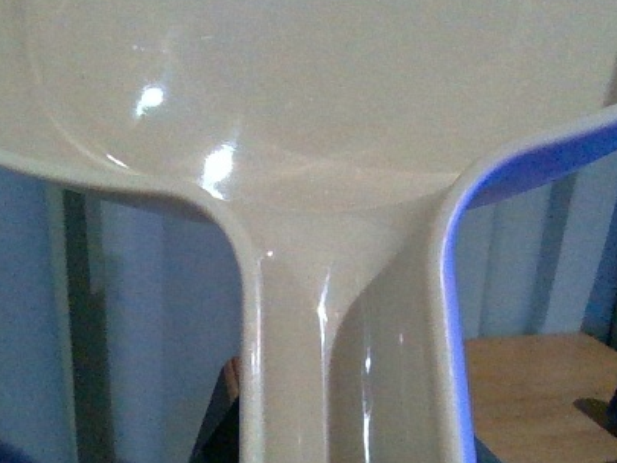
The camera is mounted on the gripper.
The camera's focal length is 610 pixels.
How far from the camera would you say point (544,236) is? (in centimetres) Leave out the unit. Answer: 77.2
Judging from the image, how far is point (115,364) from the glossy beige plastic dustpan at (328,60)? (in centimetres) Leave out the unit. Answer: 52.8
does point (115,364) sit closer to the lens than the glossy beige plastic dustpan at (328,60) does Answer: no
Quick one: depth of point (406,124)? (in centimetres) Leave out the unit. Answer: 16.5
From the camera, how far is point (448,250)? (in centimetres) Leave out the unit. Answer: 7.7
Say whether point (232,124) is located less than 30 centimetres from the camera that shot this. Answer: yes
